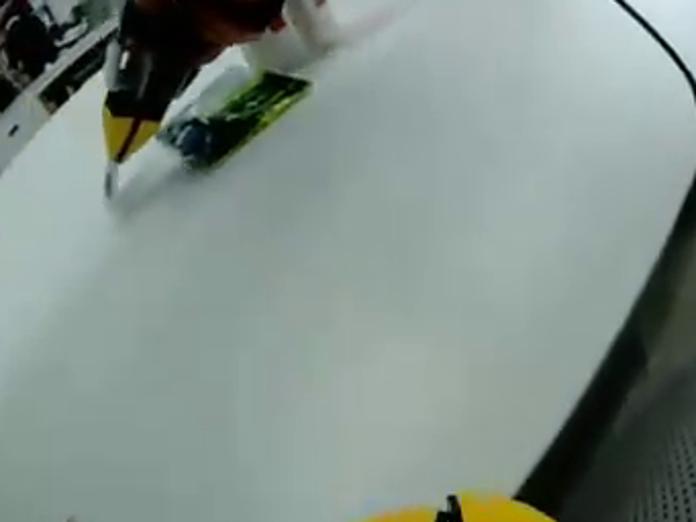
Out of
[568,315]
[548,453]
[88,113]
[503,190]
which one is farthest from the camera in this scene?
[88,113]

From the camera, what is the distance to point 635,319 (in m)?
0.14

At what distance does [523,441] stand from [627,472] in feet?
0.14

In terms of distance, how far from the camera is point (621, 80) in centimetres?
23.5

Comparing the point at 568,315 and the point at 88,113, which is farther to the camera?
the point at 88,113

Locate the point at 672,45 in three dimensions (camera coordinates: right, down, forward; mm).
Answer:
(249, -187, 247)

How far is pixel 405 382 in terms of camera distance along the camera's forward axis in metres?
0.17

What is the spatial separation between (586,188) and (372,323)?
12.5 centimetres

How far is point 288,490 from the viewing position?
15.6 centimetres

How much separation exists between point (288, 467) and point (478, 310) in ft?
0.34

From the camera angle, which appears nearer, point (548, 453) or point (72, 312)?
point (548, 453)

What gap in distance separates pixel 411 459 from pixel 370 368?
0.140 feet

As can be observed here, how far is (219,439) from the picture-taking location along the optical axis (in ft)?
0.59

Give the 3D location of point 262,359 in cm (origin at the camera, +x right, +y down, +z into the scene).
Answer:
(-4.1, 4.5, 19.7)

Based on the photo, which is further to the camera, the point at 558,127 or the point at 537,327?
the point at 558,127

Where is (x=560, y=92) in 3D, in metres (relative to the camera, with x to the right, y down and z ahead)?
(0.132, -0.114, 0.243)

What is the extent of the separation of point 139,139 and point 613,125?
0.33m

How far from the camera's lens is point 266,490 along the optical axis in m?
0.16

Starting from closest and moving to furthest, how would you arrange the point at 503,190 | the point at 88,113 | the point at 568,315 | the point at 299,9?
the point at 568,315 → the point at 503,190 → the point at 299,9 → the point at 88,113

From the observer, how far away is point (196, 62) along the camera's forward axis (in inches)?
10.60

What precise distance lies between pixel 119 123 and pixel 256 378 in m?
0.22

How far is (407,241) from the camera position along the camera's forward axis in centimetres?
20.8

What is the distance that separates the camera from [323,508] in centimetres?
14.6
